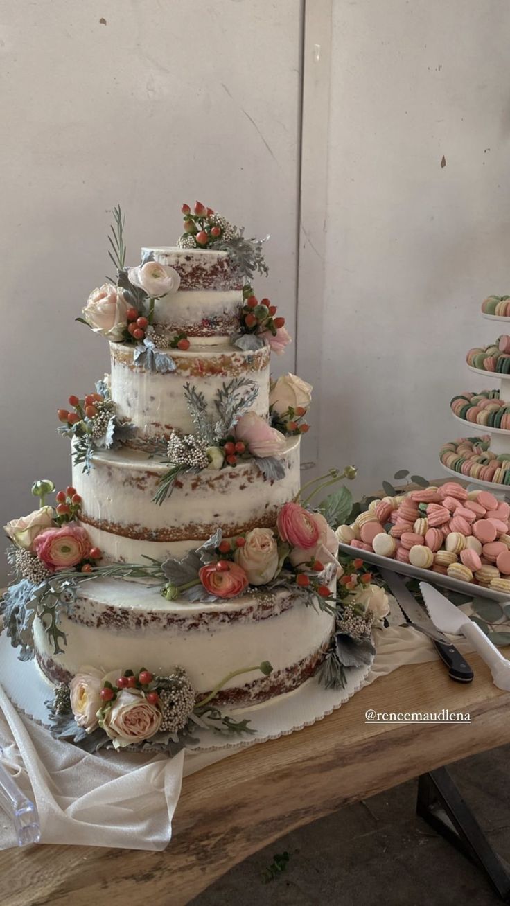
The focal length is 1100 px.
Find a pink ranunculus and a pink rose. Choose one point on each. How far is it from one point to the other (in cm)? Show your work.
Pink ranunculus: pixel (62, 546), depth ≈ 131.1 cm
Pink rose: pixel (130, 718), depth ≈ 120.2 cm
Gap in the image plane ≈ 20.1 cm
Depth gap = 131.1 - 120.2 = 10.9 cm
Distance = sqrt(gap in the image plane^2 + depth gap^2) = sqrt(20.1^2 + 10.9^2) = 22.9 cm
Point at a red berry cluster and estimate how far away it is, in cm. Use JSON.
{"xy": [130, 684], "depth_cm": 123.5}
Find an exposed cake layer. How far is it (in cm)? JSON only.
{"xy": [191, 638], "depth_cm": 126.4}
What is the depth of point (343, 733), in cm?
128.7
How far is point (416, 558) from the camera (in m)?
1.611
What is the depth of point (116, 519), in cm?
131.1
